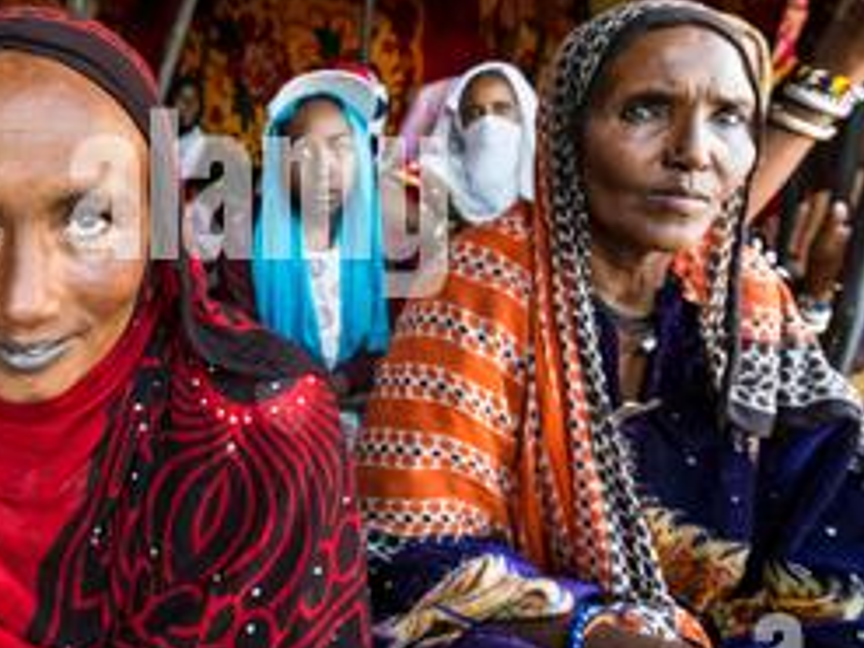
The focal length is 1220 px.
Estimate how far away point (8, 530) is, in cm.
89.3
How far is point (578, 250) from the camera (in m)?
1.036
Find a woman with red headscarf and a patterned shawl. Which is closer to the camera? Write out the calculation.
Woman with red headscarf: at (57, 446), depth ≈ 89.0 cm
Patterned shawl: at (547, 380), depth ≈ 101.4 cm
Depths: 89.0 < 101.4
Closer: woman with red headscarf
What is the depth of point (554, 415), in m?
1.005
